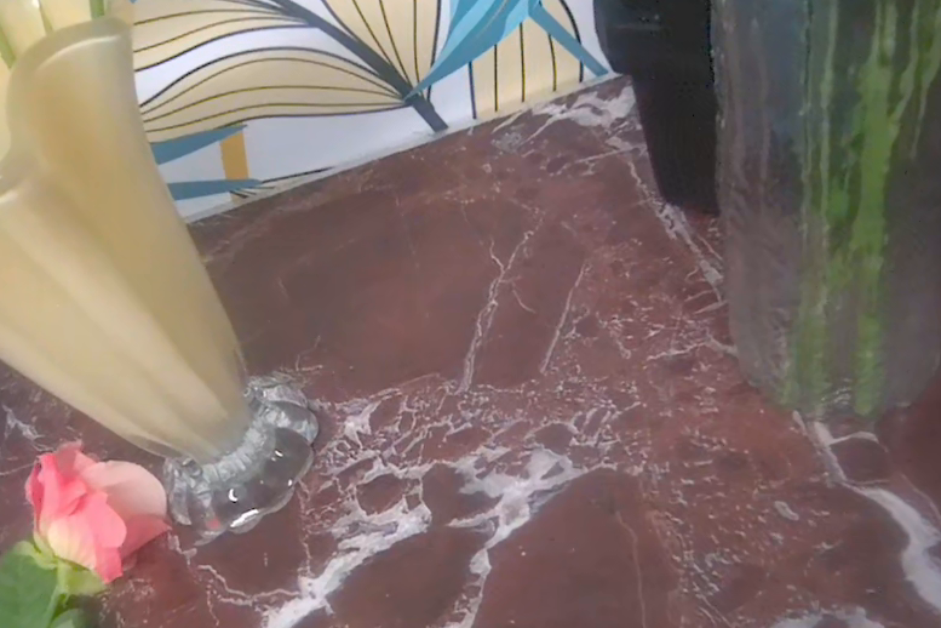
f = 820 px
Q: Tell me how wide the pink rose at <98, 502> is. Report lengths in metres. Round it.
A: Roughly 0.07 m
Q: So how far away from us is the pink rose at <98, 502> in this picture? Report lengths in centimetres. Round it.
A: Roughly 41 cm
